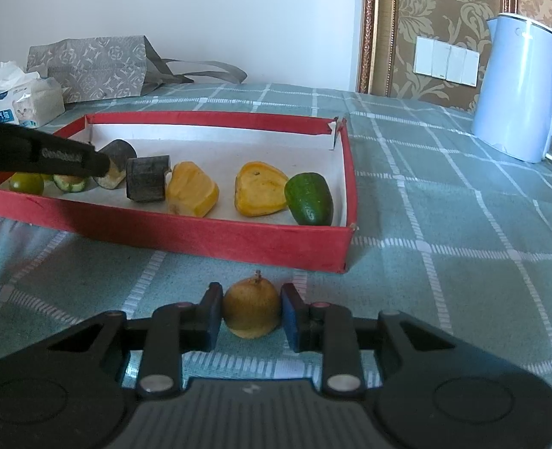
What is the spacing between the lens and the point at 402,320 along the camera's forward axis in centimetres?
8.3

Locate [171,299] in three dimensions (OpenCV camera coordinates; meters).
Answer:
(-0.057, 0.042, 0.167)

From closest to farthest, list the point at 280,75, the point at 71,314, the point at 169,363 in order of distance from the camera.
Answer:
the point at 169,363
the point at 71,314
the point at 280,75

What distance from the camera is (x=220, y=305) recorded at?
121mm

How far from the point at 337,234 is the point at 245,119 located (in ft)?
0.685

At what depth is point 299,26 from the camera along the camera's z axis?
0.668 metres

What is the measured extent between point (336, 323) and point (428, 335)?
0.027 m

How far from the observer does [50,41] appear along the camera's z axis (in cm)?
69.1

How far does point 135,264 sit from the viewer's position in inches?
7.32

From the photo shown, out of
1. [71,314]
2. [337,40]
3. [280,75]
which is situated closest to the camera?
[71,314]

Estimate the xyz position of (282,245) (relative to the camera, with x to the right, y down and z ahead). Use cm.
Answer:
(0.4, 1.2, 18.0)

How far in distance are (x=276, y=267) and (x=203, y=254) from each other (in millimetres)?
46

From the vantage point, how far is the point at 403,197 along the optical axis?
0.267m

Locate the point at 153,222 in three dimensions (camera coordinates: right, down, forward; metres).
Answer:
(-0.072, -0.001, 0.179)

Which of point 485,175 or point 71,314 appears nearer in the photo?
point 71,314

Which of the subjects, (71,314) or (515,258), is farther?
(515,258)

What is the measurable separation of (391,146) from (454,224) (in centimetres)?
15.8

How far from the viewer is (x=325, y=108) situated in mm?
472

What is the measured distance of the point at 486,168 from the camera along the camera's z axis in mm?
344

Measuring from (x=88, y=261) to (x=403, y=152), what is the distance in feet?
1.126

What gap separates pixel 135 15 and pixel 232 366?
0.888 m

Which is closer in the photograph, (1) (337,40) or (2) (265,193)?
(2) (265,193)

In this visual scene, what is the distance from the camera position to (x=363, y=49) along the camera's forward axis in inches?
23.67
